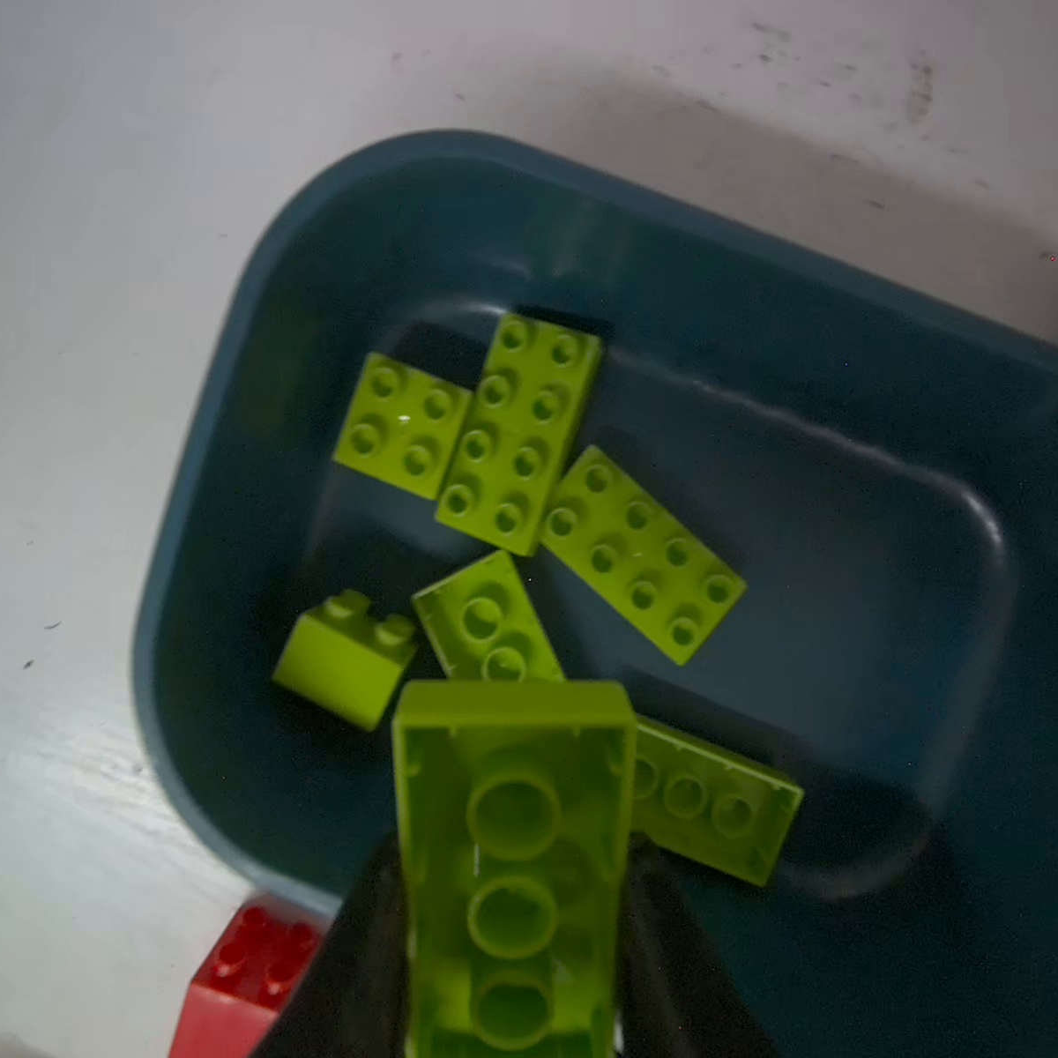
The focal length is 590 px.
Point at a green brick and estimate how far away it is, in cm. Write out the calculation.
Position in the image: (645, 563)
Endpoints: (559, 485), (715, 626)
Span in the image = √((715 - 559)² + (626 - 485)²) = 210 px
Physical span ≈ 6.3 cm
Distance = focal length · physical span / span in the image = 590 · 6.3 / 210 = 17.7 cm
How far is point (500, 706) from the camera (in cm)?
8.0
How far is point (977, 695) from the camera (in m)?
0.188
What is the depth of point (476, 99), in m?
0.191
